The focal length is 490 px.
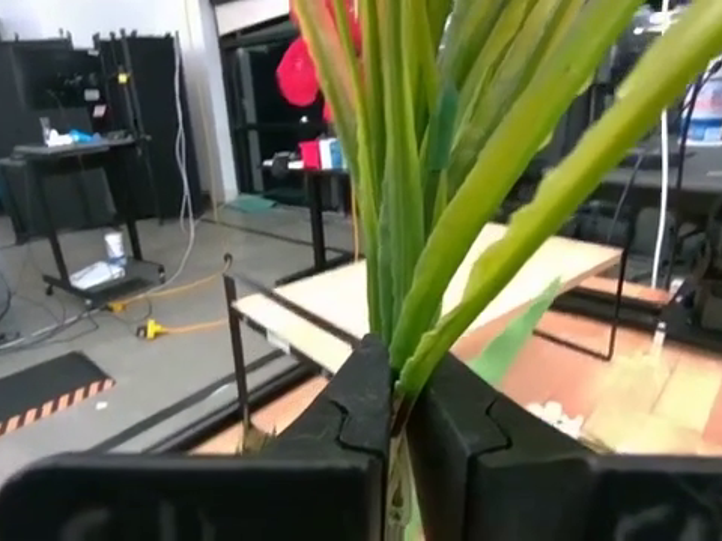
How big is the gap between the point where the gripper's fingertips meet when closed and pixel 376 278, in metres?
0.02

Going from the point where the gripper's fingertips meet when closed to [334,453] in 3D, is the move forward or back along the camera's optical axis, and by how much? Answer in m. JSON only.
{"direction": "back", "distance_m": 0.052}

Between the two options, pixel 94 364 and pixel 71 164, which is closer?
pixel 94 364

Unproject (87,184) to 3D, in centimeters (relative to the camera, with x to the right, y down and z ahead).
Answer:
(-202.9, -64.2, 351.7)

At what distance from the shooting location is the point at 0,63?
3.22 metres

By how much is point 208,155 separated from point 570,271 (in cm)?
494.7

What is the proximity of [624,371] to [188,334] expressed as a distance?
8.250ft

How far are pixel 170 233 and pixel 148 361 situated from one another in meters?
2.31

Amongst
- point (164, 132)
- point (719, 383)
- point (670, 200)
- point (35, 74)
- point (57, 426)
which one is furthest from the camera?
point (164, 132)

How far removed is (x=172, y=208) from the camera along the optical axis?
4501mm

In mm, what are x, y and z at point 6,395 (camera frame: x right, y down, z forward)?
(-1689, 599, 2222)

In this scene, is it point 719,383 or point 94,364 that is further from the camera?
point 94,364

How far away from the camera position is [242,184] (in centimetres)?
530.4

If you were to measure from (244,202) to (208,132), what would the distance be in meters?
0.79

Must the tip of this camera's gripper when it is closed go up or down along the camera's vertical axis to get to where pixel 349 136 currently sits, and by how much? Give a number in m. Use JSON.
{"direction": "up", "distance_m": 0.048}

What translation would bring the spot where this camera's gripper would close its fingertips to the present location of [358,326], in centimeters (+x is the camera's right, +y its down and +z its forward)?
(-0.8, 2.9, 31.5)

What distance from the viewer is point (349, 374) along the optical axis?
0.08 metres

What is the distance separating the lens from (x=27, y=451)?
1844 millimetres

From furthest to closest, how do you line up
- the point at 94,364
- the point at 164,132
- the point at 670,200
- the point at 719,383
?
the point at 164,132, the point at 94,364, the point at 670,200, the point at 719,383

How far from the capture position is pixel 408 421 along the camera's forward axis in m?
0.09

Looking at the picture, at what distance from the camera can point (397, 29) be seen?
0.287 feet

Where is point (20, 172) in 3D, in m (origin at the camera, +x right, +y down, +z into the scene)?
(-2.270, -0.656, 3.125)

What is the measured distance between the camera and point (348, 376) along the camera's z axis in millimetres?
82

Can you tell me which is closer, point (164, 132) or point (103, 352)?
point (103, 352)

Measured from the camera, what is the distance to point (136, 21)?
4263 mm

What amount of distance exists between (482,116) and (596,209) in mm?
1104

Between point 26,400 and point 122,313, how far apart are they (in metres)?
0.93
